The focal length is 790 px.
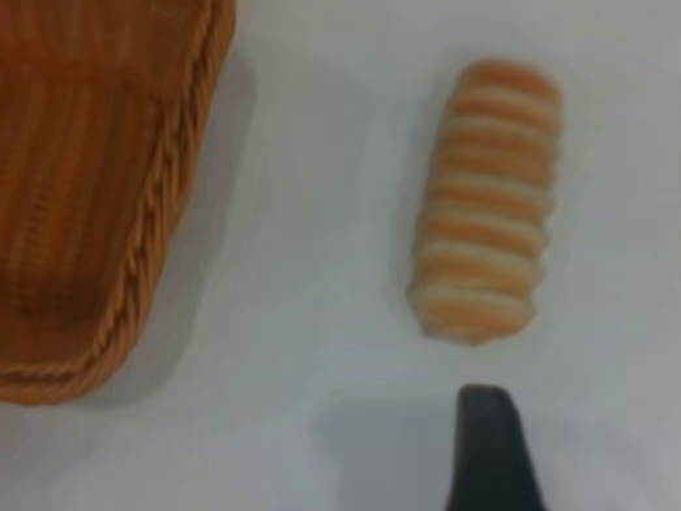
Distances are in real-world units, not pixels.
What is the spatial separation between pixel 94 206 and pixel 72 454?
11.8cm

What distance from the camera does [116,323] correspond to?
289 mm

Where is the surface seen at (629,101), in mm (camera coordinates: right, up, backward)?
(157, 84, -433)

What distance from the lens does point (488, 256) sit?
0.364 m

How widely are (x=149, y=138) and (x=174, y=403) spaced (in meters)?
0.133

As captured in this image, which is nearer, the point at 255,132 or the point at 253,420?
the point at 253,420

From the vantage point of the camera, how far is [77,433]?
37.1 cm

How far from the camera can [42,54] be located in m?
0.398

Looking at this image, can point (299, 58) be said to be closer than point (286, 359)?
No

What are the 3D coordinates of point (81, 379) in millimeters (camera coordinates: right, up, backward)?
(-92, -44, -283)

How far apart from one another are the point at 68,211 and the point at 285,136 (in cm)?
11.5

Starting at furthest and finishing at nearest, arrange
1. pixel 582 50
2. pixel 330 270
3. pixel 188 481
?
pixel 582 50 > pixel 330 270 > pixel 188 481

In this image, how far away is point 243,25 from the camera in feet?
1.407

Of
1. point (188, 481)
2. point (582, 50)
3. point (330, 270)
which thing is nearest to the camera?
point (188, 481)

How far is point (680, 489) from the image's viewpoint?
1.263 ft

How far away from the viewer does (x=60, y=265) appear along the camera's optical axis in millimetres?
383

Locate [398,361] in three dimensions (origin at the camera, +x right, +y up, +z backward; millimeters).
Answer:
(28, -52, -389)

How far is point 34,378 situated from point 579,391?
0.251m

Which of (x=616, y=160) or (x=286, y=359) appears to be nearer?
(x=286, y=359)

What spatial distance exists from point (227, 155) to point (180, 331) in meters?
0.094

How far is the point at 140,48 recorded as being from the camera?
0.385 meters

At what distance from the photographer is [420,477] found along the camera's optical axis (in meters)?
0.377

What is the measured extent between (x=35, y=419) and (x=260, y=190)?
0.152 meters
